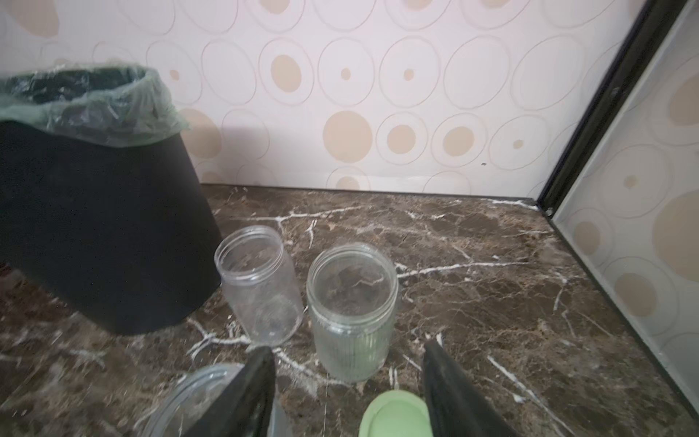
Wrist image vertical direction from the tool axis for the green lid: down
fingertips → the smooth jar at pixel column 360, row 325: 0.092 metres
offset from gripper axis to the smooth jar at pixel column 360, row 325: right 0.008 metres, then down 0.062 metres
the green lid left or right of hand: right
